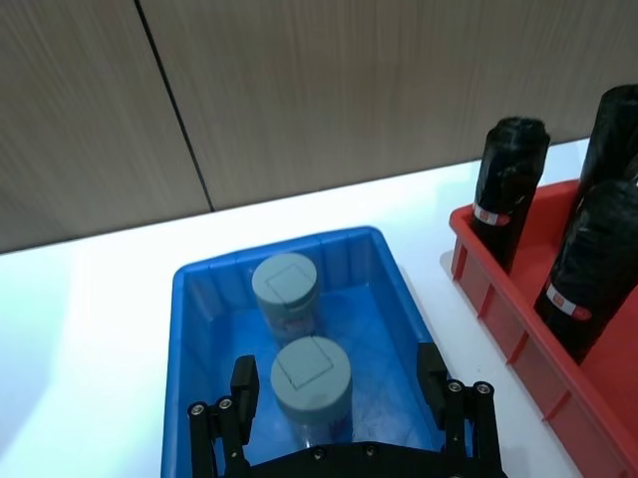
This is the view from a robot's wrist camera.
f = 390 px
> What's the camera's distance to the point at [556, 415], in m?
The point at [556, 415] sits about 0.265m away.
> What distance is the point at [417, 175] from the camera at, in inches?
It's about 20.0in away.
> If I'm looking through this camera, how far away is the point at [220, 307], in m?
It's roughly 0.348m from the lens.
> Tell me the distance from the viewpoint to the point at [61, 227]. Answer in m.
Looks like 0.449m.
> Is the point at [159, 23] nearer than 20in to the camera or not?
yep
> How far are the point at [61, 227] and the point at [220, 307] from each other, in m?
They're about 0.245m apart.
